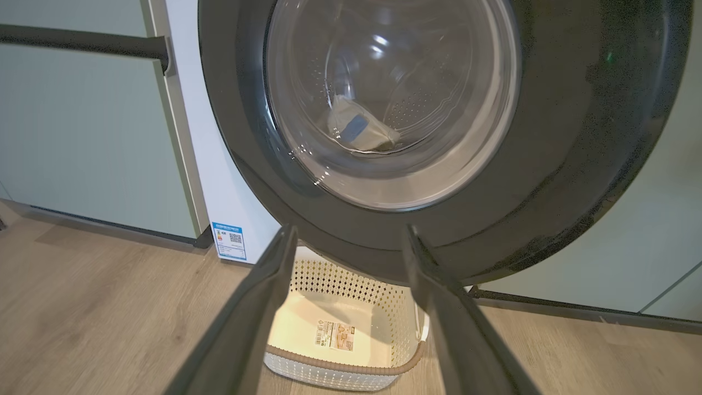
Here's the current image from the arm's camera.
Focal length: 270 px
Ranking the spot at <590, 293> and the spot at <389, 182> by depth, the farther comes out as the spot at <590, 293>.
The camera is separated from the spot at <129, 227> by 25 inches.
The estimated distance from the spot at <590, 293> to the spot at <129, 227> is 42 inches.
The estimated depth of the spot at <364, 151> from the camera is 18 inches.
The spot at <594, 368> lies at roughly 22 inches from the camera.
